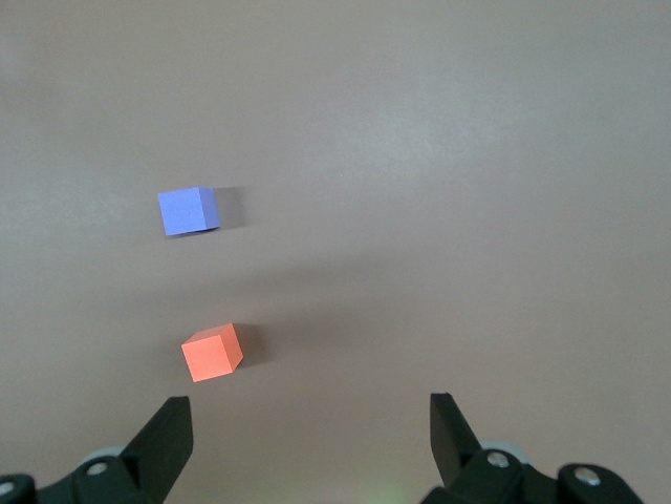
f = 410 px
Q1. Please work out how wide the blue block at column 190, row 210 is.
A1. 3.0 inches.

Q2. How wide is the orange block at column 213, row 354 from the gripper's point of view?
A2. 3.1 inches.

